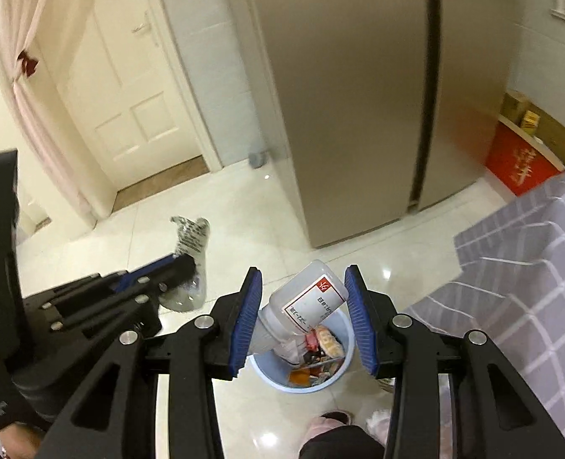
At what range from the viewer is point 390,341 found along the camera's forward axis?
70 millimetres

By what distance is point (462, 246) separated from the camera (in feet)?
1.369

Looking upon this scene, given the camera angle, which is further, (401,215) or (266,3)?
(401,215)

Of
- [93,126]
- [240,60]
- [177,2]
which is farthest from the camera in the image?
[93,126]

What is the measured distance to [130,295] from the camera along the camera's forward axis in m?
0.114

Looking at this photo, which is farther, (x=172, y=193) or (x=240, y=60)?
(x=172, y=193)

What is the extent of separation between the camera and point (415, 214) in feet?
3.236

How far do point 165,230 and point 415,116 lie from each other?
4.014ft

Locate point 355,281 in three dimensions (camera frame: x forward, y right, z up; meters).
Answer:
(0.101, 0.029, -0.022)

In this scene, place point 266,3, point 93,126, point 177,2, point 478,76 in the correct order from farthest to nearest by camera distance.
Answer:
point 93,126 > point 177,2 > point 478,76 > point 266,3

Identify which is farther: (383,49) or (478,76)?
(478,76)

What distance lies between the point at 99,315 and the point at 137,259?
127.5cm

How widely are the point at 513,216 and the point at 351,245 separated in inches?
28.37

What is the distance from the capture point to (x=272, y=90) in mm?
532

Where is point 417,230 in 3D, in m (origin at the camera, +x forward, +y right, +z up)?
(0.943, 0.540, -0.010)

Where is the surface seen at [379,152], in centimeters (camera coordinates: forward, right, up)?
(69.3, 28.2, 22.4)

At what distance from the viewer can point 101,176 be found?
4.770 ft

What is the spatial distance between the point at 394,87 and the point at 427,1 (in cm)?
26.7

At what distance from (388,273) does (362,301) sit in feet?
2.839

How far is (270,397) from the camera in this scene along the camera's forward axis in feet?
2.275

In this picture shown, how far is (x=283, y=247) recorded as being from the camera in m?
1.040

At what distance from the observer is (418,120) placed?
2.084ft

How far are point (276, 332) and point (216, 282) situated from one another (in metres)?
0.946
